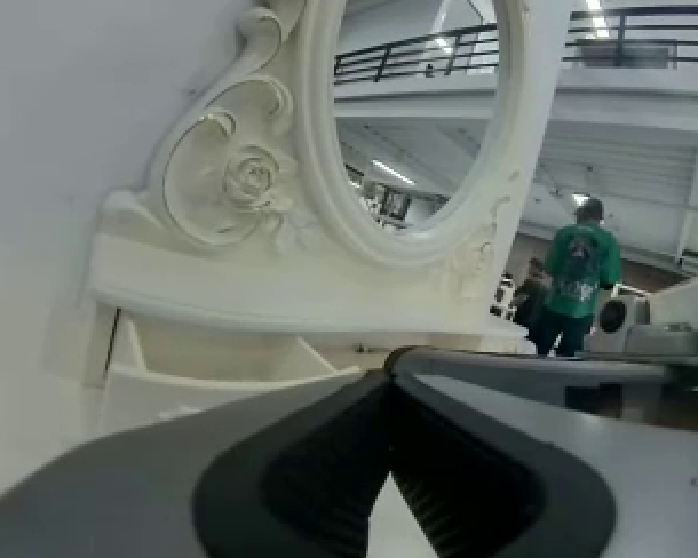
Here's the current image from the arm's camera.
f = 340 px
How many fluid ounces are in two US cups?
16 fluid ounces
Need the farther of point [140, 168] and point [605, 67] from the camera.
Point [605, 67].
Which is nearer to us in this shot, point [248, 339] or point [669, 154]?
Point [248, 339].
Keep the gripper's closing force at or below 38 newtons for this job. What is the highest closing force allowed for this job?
The highest closing force allowed is 38 newtons.
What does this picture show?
It shows a cream-white carved dressing table with an oval mirror, seen past dark gripper fingers in a large indoor space.
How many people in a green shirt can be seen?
There is one person in a green shirt.
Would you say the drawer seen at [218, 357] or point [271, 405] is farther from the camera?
The drawer seen at [218, 357].
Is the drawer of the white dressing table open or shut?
The drawer is open.
